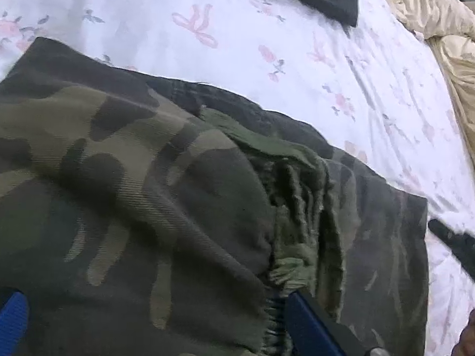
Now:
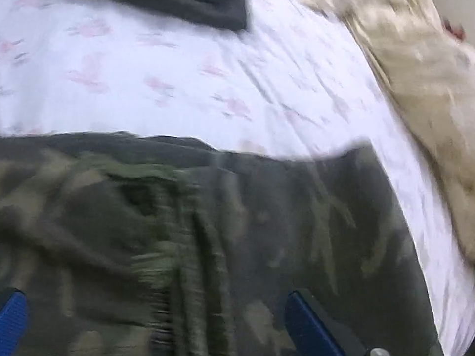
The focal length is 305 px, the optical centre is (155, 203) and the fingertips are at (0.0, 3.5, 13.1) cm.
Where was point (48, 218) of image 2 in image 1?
[159, 184]
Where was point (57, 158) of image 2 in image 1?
[170, 105]
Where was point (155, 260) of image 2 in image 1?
[299, 267]
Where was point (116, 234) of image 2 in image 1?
[245, 224]
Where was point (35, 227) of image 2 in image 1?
[138, 192]
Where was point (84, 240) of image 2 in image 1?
[201, 224]
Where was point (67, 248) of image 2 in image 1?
[182, 231]
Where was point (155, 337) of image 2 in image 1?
out of view
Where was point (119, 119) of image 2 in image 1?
[229, 82]
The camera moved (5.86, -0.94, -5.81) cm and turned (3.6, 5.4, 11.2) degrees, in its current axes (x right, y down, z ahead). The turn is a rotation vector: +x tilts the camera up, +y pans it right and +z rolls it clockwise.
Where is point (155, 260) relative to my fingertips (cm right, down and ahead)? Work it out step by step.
In image 1: (299, 267)
Lens distortion: significant, but it mostly cancels in the depth
With the camera's turn undone = (299, 267) rotated by (-3.6, -5.4, -11.2) degrees = (278, 258)
Shift in x = 278 − 155 = 123 px
Pixels from centre = 278 − 155 = 123 px
Depth = (focal length × move right − pixels from centre × move ahead) / shift = (305 × 5.86 − 123 × (-5.81)) / 123 = (1787.3 − (-714.63)) / 123 = 2501.93 / 123 = 20.3 cm
Right of the camera = (x − centre x) × depth / focal length = (155 − 155) × 20.3 / 305 = 0.0 cm
Down from the camera = (y − centre y) × depth / focal length = (260 − 203) × 20.3 / 305 = 3.8 cm
From the fingertips = (right, down, depth) − fingertips = (0.0, 3.8, 20.3) − (0.0, 3.5, 13.1) = (0.0, 0.3, 7.2) cm
Between the fingers? no
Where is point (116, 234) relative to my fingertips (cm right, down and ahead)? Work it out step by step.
In image 1: (245, 224)
Lens distortion: small
With the camera's turn undone = (245, 224) rotated by (-3.6, -5.4, -11.2) degrees = (219, 228)
Shift in x = 219 − 116 = 103 px
Pixels from centre = 219 − 155 = 64 px
Depth = (focal length × move right − pixels from centre × move ahead) / shift = (305 × 5.86 − 64 × (-5.81)) / 103 = (1787.3 − (-371.84)) / 103 = 2159.14 / 103 = 21.0 cm
Right of the camera = (x − centre x) × depth / focal length = (116 − 155) × 21.0 / 305 = -2.7 cm
Down from the camera = (y − centre y) × depth / focal length = (234 − 203) × 21.0 / 305 = 2.1 cm
From the fingertips = (right, down, depth) − fingertips = (-2.7, 2.1, 21.0) − (0.0, 3.5, 13.1) = (-2.7, -1.4, 7.9) cm
Between the fingers? no
